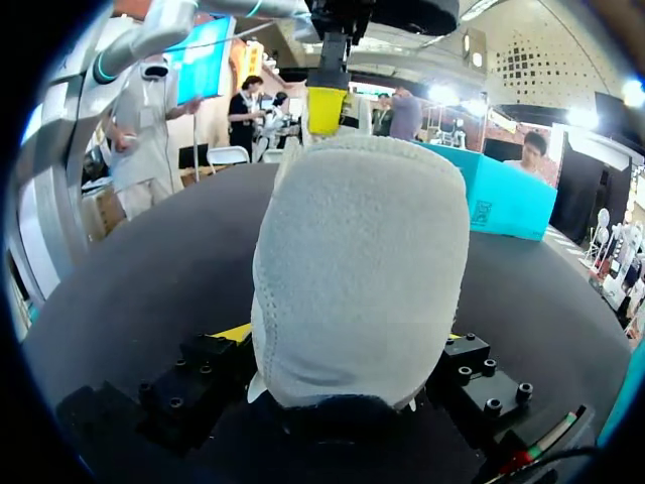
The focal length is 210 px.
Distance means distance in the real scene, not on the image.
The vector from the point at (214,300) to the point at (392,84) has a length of 265.9 inches.
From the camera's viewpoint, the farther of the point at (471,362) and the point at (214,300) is the point at (214,300).
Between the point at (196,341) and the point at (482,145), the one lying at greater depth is the point at (482,145).
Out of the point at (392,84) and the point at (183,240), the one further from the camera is the point at (392,84).
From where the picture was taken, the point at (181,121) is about 79.3 inches away.
